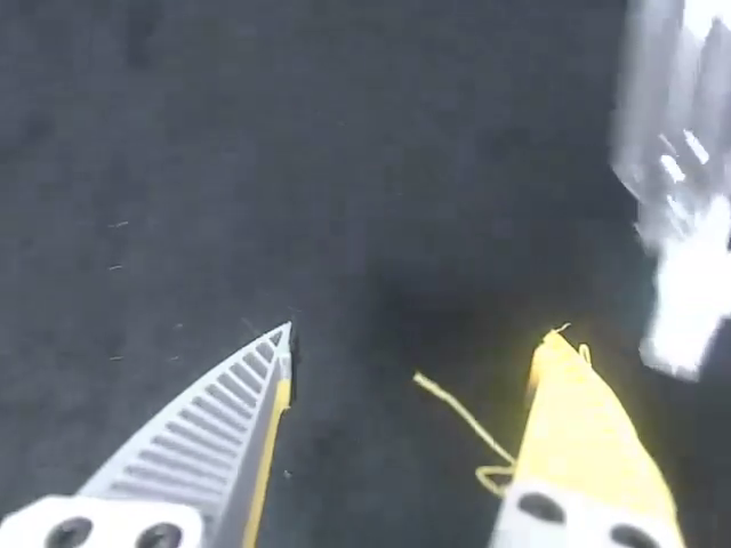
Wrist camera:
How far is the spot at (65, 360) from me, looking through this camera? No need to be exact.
around 19 cm
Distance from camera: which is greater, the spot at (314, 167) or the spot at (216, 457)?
the spot at (314, 167)
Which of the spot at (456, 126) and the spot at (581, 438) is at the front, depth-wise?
the spot at (581, 438)
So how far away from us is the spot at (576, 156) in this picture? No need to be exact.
around 20 cm
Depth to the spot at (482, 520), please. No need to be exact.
around 18 cm
